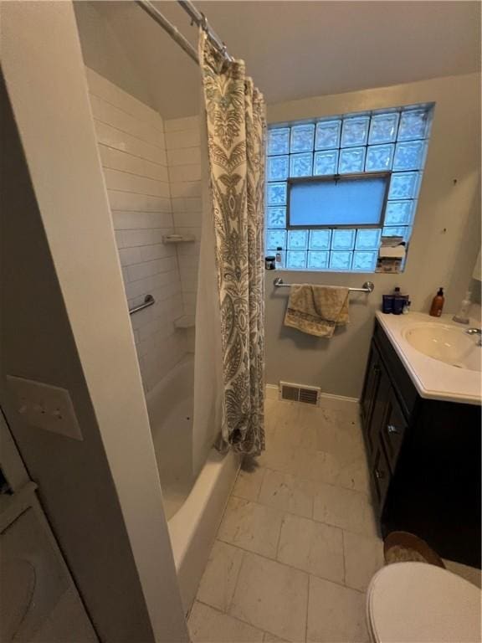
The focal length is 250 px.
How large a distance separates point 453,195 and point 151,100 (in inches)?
75.2

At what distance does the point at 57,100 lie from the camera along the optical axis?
34 cm

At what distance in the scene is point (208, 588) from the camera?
3.61ft

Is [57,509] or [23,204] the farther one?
[57,509]

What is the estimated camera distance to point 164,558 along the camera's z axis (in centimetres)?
70

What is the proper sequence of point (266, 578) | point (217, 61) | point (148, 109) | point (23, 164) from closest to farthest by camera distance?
point (23, 164)
point (217, 61)
point (266, 578)
point (148, 109)

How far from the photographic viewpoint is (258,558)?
1194 mm

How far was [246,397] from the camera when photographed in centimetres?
124

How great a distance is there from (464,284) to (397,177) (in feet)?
2.56

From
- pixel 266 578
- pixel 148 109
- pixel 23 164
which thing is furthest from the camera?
pixel 148 109

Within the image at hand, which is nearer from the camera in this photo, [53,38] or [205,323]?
[53,38]

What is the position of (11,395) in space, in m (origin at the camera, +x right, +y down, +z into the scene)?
(-0.45, 0.14, 0.49)

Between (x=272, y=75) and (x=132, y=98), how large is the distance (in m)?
0.82

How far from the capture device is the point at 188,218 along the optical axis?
6.28 feet

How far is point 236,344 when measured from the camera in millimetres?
1126

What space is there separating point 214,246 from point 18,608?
1076 mm

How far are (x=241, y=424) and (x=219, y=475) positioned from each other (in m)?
0.27

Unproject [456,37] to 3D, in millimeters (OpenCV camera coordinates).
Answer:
(981, -1293, 1152)

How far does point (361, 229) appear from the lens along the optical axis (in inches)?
67.3

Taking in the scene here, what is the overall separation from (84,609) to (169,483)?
0.77 metres

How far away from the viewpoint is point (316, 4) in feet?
3.64

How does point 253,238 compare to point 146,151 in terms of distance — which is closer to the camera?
point 253,238

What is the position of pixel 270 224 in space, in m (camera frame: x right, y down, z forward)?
(0.22, -0.72, 1.89)
